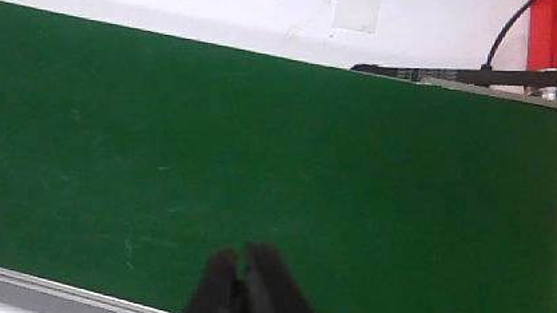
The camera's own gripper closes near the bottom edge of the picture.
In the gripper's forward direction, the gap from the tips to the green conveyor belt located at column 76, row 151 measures 20.6cm.
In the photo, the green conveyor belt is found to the left of the gripper.
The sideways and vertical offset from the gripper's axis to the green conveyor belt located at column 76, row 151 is 8.5cm to the left and 6.1cm down.
